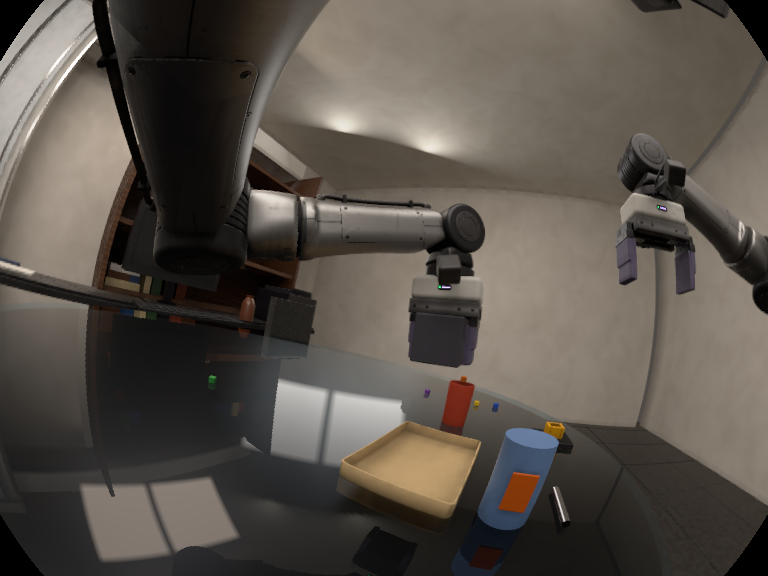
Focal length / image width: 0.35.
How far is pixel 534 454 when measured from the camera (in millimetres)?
201

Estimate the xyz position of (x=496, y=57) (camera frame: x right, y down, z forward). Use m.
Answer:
(0.922, -1.888, 1.488)

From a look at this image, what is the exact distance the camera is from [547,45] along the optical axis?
117.6cm

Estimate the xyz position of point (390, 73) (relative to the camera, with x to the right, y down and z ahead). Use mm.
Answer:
(61, -1999, 1948)

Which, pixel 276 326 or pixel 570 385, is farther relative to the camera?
pixel 570 385

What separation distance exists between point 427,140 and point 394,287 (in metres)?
2.13

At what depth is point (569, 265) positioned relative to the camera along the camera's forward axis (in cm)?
302.9

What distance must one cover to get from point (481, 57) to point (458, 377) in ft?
11.88

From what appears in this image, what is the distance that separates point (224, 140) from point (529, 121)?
3.02m

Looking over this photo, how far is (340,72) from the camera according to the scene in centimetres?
199.4

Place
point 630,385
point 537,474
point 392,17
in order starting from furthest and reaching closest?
point 630,385
point 392,17
point 537,474

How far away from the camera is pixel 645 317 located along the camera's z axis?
2.42 metres

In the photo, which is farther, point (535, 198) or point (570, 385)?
point (535, 198)

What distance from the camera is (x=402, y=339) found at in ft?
12.47

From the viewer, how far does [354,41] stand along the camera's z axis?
1.60 meters

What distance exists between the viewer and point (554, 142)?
2.25 m

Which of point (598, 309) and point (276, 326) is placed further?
point (598, 309)

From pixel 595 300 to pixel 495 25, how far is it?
3.32 metres

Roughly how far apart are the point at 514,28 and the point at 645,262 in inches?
135.45

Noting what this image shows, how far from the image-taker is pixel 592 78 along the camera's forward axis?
1.26 meters

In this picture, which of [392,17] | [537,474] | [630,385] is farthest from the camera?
[630,385]

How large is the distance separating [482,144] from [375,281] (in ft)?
8.21

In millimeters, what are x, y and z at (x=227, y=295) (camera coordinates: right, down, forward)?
(-1778, 85, 2699)
